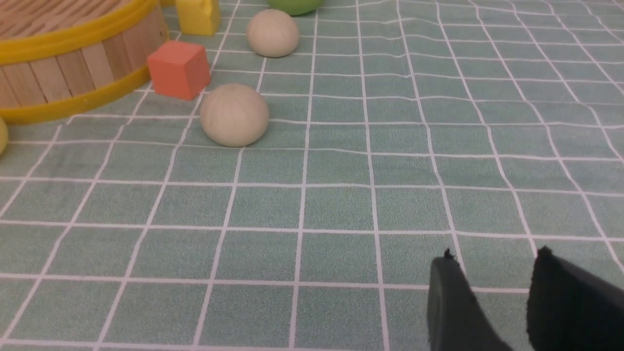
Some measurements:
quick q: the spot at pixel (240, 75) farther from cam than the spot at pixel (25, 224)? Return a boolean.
True

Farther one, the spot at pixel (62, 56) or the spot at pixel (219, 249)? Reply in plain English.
That's the spot at pixel (62, 56).

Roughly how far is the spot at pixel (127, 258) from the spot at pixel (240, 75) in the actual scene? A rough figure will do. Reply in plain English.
My estimate is 0.22 m.

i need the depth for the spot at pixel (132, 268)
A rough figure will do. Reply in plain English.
0.26 m, roughly.

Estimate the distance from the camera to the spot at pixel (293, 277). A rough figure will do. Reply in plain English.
Somewhere near 0.24 m.

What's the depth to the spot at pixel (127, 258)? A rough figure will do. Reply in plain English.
Depth: 0.26 m.

